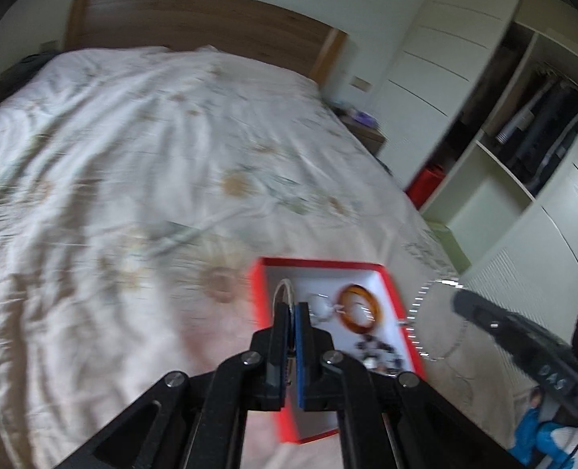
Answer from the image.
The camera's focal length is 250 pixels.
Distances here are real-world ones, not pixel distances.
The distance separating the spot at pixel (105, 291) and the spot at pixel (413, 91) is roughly 1919 mm.
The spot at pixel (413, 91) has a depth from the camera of 1365 mm.
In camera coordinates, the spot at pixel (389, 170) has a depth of 1633 mm.
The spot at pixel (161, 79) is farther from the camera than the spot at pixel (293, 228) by 288 mm.
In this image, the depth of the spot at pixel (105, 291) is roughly 220 mm.
